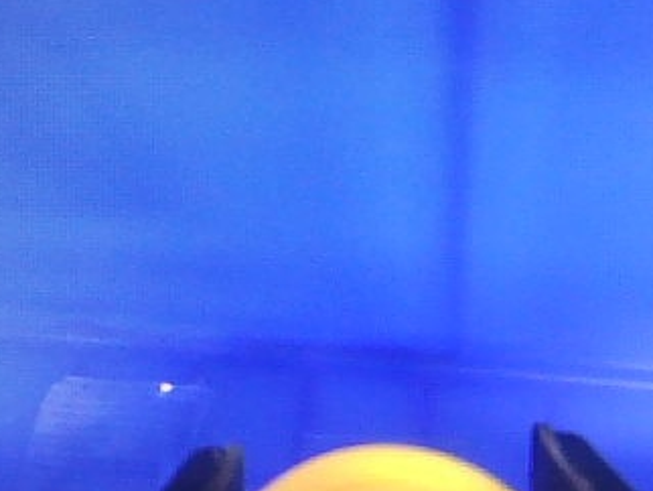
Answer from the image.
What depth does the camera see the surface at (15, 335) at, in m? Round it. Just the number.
0.18
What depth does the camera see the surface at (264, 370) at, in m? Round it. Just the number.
0.17
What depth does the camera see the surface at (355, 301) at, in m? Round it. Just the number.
0.15
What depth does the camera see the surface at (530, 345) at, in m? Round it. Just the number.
0.16
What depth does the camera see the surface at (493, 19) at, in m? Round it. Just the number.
0.09
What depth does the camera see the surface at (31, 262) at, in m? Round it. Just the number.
0.15
